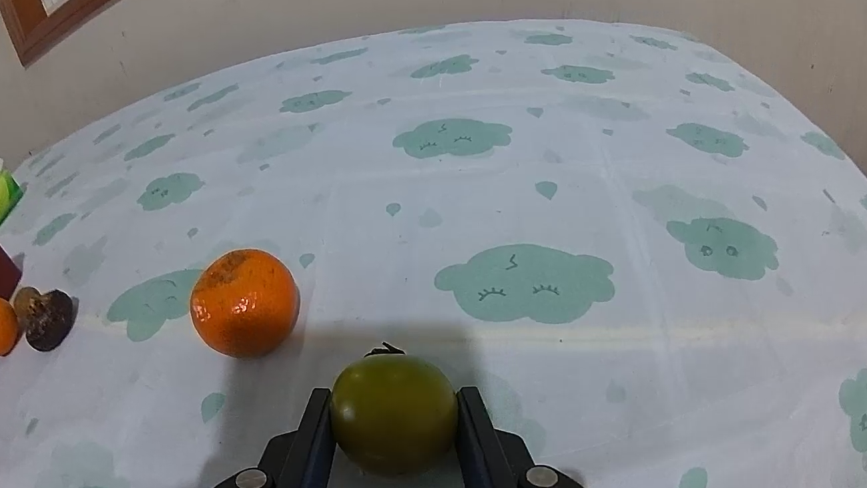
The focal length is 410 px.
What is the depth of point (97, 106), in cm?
71.5
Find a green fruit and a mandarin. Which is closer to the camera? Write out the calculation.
Green fruit: pixel (391, 404), depth ≈ 9.9 cm
Mandarin: pixel (243, 302), depth ≈ 13.7 cm
Compare the depths: 9.9 < 13.7
Closer: green fruit
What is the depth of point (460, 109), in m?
0.263
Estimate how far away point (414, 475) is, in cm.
10.5
